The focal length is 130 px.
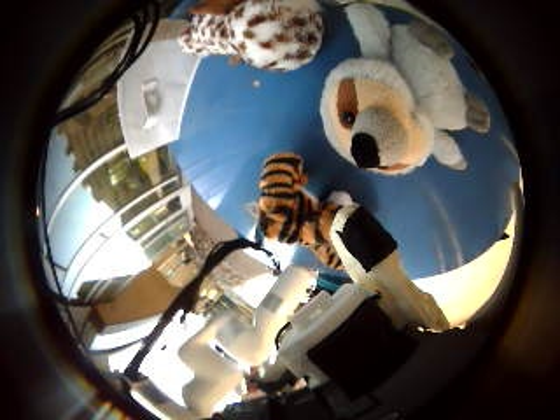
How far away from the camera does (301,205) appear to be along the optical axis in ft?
0.402

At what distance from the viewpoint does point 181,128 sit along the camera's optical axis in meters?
0.285

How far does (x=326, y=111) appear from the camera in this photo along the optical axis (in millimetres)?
80

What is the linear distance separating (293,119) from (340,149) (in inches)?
3.25

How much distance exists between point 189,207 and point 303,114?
152.45 inches

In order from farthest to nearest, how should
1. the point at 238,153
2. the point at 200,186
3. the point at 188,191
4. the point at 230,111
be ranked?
1. the point at 188,191
2. the point at 200,186
3. the point at 238,153
4. the point at 230,111

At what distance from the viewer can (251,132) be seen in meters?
0.180

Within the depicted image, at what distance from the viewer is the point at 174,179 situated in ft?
6.599

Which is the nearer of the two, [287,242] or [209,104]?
[287,242]

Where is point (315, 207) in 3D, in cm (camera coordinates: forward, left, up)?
(12.5, -3.6, -0.1)

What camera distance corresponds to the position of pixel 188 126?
0.857 feet

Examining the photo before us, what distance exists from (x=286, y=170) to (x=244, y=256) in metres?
3.061

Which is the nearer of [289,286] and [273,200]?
[273,200]

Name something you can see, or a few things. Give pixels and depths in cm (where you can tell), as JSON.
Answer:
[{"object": "white container", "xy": [153, 97]}, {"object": "striped tiger", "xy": [289, 205], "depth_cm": 11.5}, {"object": "brown-spotted toy", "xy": [263, 30]}, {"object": "glass railing", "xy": [114, 219]}, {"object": "round blue table", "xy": [223, 140], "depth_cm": 22.2}]

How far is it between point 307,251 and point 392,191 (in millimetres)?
199

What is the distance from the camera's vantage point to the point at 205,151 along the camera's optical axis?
0.892 feet

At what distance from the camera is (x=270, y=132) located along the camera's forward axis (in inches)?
6.46

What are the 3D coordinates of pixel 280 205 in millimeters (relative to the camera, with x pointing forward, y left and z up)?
(114, -2, 0)
